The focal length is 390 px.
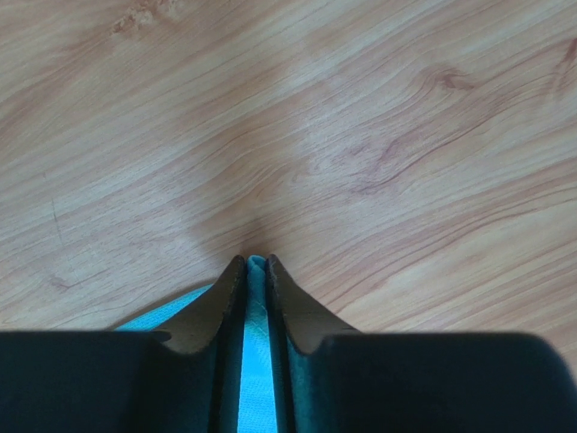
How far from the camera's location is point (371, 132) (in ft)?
0.443

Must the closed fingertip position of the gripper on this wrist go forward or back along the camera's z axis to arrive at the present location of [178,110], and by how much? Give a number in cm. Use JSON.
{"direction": "back", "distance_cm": 2.4}

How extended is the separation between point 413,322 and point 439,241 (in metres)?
0.040

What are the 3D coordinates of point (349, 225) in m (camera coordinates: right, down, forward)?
(0.023, 0.003, 0.149)

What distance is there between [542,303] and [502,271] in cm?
2.8

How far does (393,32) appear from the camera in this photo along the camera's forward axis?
123mm

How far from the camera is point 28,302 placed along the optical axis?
0.487 ft

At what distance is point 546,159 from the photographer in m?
0.146

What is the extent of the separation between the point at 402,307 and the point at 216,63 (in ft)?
0.398

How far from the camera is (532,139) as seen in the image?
14.2 cm

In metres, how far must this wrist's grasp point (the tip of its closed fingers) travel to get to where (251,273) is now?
0.006

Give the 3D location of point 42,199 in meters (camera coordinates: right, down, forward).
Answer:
(-0.088, -0.006, 0.132)

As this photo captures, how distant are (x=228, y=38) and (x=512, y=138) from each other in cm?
10.4

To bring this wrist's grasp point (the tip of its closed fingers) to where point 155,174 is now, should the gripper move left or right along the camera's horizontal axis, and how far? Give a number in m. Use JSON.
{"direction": "left", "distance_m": 0.035}

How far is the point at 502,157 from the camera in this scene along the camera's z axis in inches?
5.66

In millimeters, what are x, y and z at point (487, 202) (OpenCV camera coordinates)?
(75, -5, 151)

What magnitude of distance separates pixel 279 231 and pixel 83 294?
83 mm

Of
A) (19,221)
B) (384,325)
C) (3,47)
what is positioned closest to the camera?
(3,47)

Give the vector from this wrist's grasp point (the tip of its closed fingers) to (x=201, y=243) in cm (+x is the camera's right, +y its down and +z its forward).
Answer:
(-2.1, -0.6, -0.3)

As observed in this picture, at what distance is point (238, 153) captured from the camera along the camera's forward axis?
13.3 centimetres

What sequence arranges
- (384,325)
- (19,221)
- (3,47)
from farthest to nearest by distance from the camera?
1. (384,325)
2. (19,221)
3. (3,47)

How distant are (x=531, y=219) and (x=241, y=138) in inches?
4.56

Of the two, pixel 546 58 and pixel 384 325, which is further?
pixel 384 325

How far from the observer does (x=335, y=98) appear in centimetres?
12.9

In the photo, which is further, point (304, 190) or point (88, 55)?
point (304, 190)

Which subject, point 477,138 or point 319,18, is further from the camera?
point 477,138

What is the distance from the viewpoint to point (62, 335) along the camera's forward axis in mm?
32
